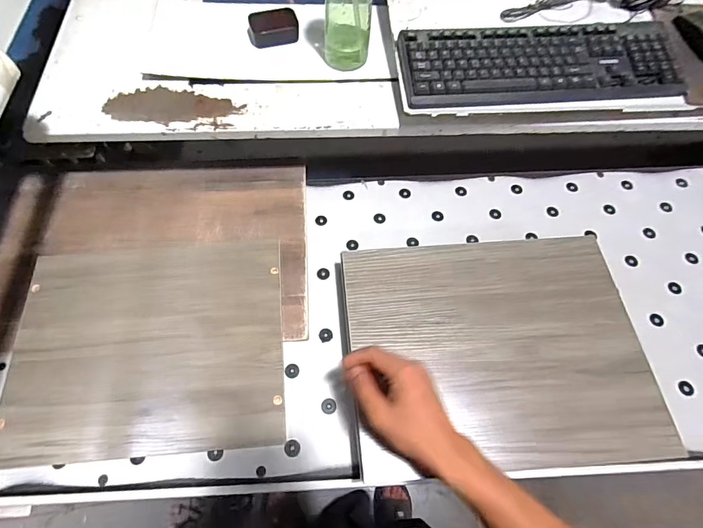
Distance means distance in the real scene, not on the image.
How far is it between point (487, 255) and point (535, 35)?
358 mm

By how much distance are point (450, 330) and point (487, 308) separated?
0.06 metres

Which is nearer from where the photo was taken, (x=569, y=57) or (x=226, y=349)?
(x=226, y=349)

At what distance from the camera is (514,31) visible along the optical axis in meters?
0.64

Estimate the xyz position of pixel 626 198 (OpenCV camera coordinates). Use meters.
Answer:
(0.482, -0.116, 0.743)

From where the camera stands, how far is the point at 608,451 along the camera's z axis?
507 mm

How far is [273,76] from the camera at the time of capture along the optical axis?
0.66 metres

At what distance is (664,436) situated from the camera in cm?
51.6

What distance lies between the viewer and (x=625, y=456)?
0.50 meters

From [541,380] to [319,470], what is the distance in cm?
30.6

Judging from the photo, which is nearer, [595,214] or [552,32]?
[552,32]

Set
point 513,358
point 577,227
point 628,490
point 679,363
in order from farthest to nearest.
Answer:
point 628,490
point 577,227
point 679,363
point 513,358

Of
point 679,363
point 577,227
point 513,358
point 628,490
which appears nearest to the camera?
point 513,358

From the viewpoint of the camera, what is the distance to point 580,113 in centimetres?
65.0

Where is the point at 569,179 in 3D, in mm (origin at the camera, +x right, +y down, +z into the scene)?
(391, -152, 755)

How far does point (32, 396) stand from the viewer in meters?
0.53

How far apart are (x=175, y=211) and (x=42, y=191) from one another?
0.23 meters

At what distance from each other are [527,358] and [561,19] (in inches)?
21.71

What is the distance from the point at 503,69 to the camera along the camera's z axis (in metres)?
0.62

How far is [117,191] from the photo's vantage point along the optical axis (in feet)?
2.24

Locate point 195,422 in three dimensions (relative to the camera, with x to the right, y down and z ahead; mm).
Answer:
(-206, 208, 529)

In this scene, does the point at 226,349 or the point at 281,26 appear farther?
the point at 281,26

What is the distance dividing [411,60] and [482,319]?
1.281ft
